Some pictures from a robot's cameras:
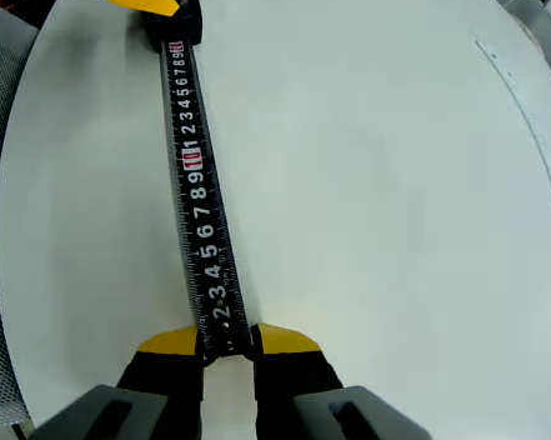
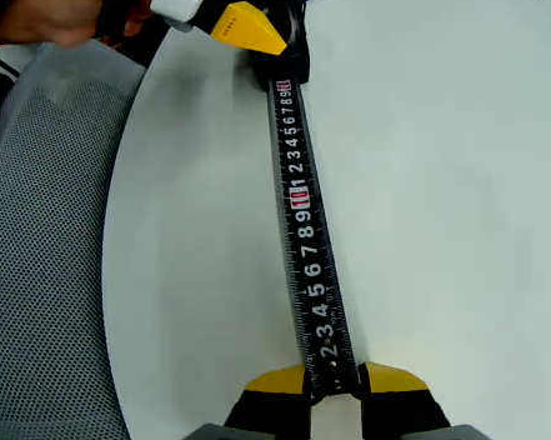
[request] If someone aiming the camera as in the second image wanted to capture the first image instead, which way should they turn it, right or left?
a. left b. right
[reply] b
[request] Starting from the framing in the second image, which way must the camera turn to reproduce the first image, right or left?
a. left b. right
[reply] b
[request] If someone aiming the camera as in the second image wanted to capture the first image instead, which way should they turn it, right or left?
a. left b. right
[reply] b
